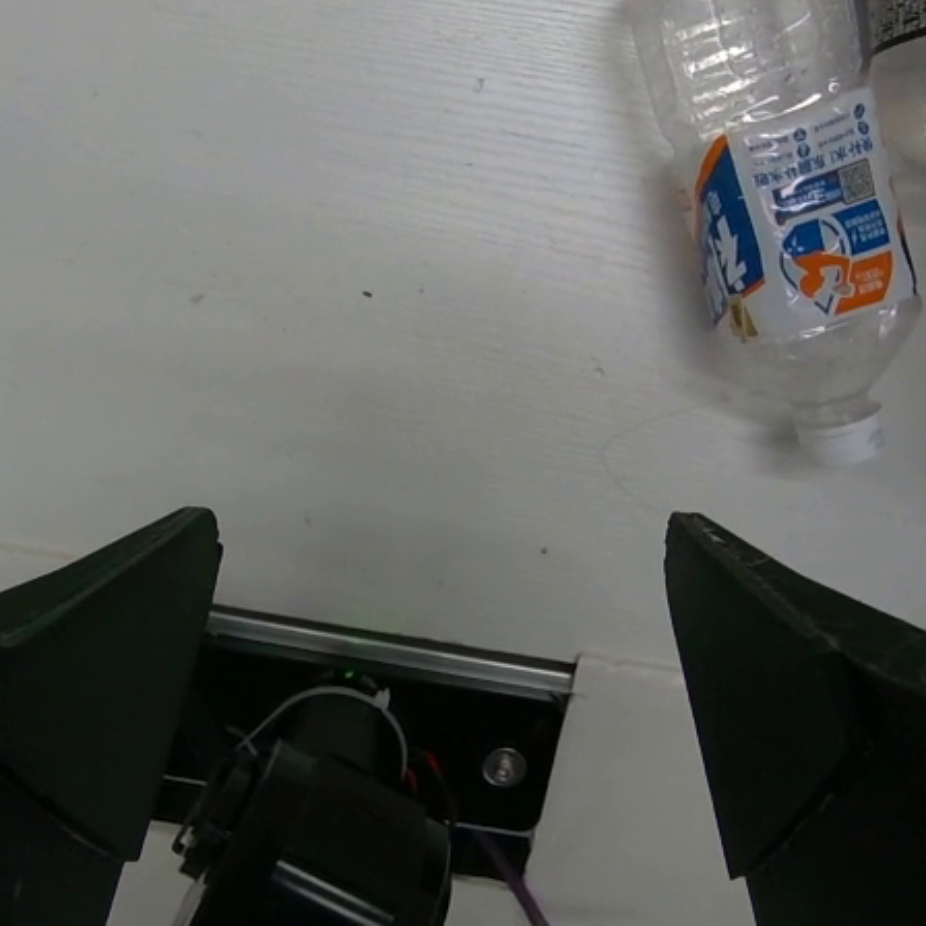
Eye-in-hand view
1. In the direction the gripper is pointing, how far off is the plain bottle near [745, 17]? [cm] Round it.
19 cm
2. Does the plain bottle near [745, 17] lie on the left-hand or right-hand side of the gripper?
right
